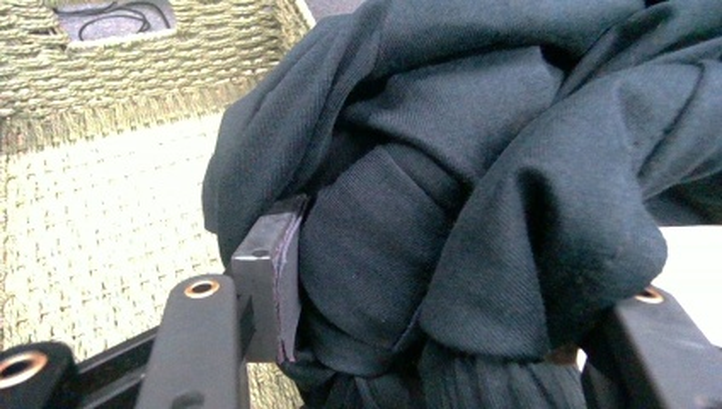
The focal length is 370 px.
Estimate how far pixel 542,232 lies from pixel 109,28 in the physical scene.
It's about 171.7 cm.
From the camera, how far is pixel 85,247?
Looks like 27.5 cm.
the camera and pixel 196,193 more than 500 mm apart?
no
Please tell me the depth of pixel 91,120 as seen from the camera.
Approximately 33.1 cm.
